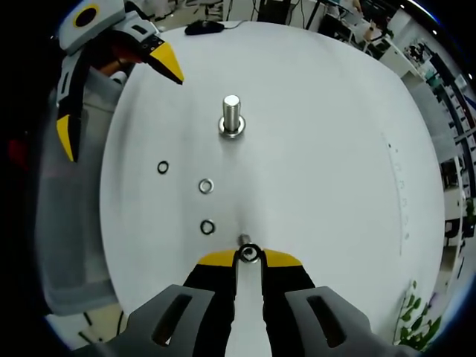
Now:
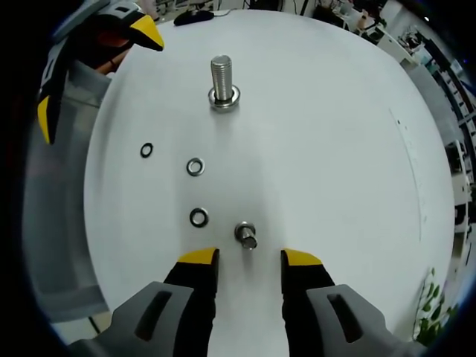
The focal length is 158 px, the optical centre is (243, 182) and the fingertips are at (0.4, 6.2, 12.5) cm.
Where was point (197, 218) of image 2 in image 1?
[206, 227]
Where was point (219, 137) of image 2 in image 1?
[226, 161]
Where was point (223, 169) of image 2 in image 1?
[229, 188]
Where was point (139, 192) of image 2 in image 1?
[156, 203]
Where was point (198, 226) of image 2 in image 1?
[206, 234]
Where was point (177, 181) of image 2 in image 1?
[189, 197]
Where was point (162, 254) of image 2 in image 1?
[175, 257]
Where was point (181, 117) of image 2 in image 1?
[194, 140]
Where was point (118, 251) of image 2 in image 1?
[134, 252]
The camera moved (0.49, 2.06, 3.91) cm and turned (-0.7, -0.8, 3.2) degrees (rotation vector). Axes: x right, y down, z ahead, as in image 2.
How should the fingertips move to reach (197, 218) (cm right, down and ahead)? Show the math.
Match in image 1: (206, 227)
Lens distortion: small
Corrected for the turn = (206, 227) rotated by (0.7, 0.8, -3.2) degrees = (211, 227)
Disparity in x = 211 − 197 = 14 px
Pixels from centre = 211 − 243 = -32 px
Depth = (focal length × move right − pixels from centre × move ahead) / disparity = (158 × 0.49 − (-32) × 3.91) / 14 = (77.42 − (-125.12)) / 14 = 202.54 / 14 = 14.5 cm
Right of the camera ≈ -4.4 cm
Down from the camera ≈ 3.4 cm
Offset = (right, down, depth) − fingertips = (-4.4, 3.4, 14.5) − (0.4, 6.2, 12.5) = (-4.8, -2.8, 2.0) cm
Is that point where the fingertips would close? no
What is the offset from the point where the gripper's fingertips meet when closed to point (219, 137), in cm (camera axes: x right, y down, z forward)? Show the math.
Match in image 1: (226, 161)
Lens distortion: too large to triangulate
Estimated depth ≈ 16.3 cm
Right of the camera ≈ -2.6 cm
Down from the camera ≈ -4.8 cm
Offset = (right, down, depth) − fingertips = (-2.6, -4.8, 16.3) − (0.4, 6.2, 12.5) = (-3.0, -11.0, 3.8) cm
Is that point where the fingertips would close? no
